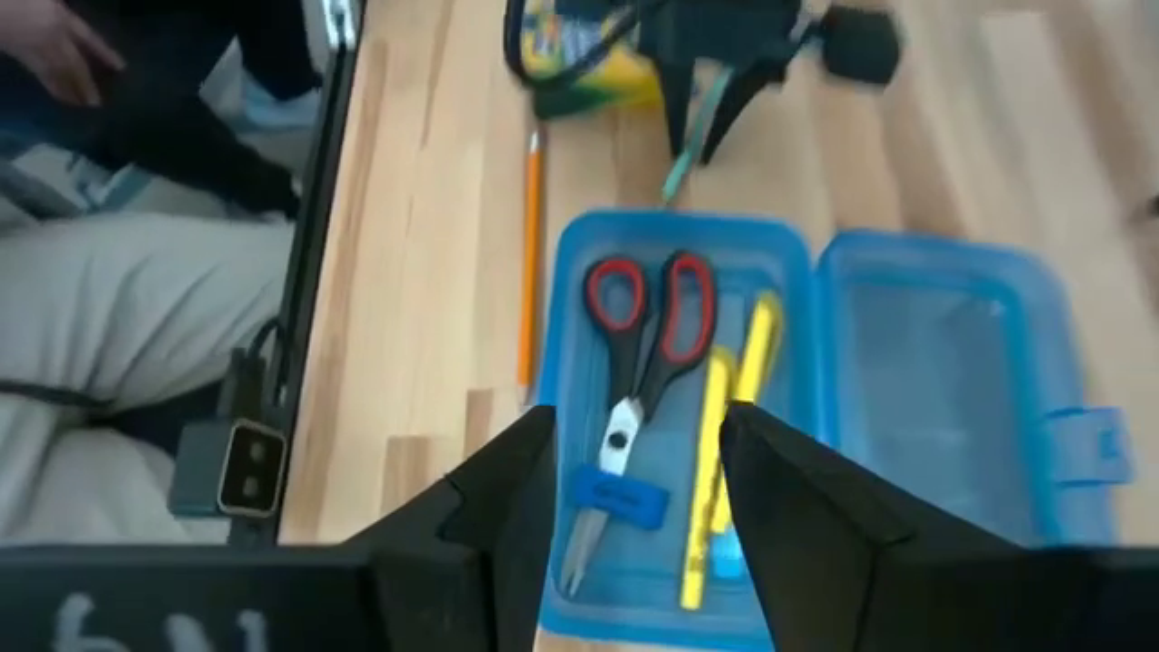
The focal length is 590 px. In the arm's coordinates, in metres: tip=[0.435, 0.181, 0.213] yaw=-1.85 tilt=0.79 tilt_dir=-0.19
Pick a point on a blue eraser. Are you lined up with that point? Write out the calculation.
Blue eraser: at (613, 498)
Spot straight below the gripper: (640, 541)
Error right in the image ≈ -0.013 m
Error up in the image ≈ 0.020 m
Image right, in the arm's axes = (cos(yaw), sin(yaw)) = (cos(-1.85), sin(-1.85)) = (-0.276, -0.961)
Image up, in the arm's axes = (-sin(yaw), cos(yaw)) = (0.961, -0.276)
Move = error right × image right + error up × image up = -0.013 × (-0.276, -0.961) + 0.020 × (0.961, -0.276) = (0.023, 0.007) m
Target = tip + move = (0.435, 0.181) + (0.023, 0.007) = (0.458, 0.188) m
Length of the move = √(0.023² + 0.007²) = 0.024 m
Lined up (within 0.02 m)? 0.024 ≥ 0.02, so no
